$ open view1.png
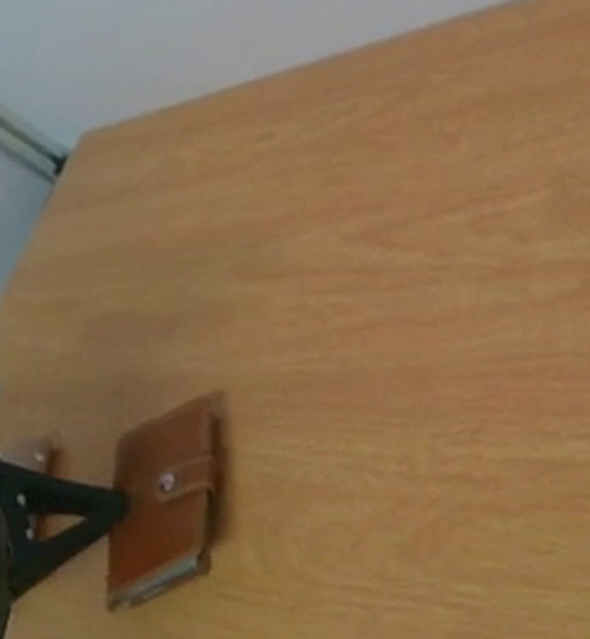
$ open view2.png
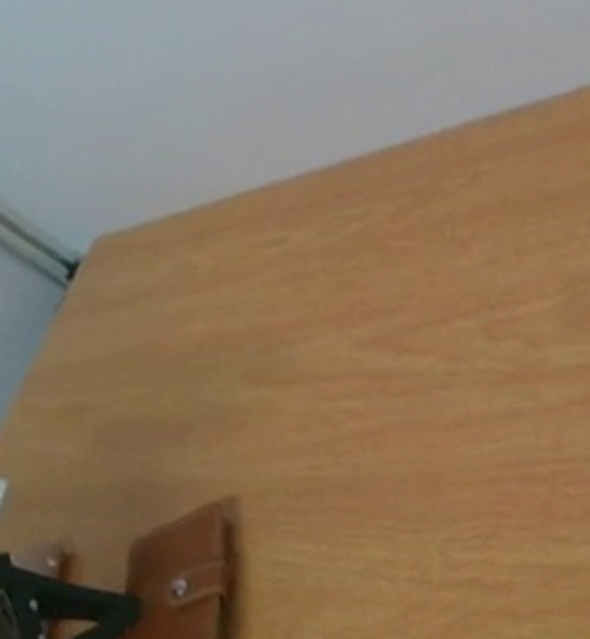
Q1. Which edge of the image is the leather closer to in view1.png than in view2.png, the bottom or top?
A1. top

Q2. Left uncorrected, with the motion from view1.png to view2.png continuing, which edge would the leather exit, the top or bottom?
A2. bottom

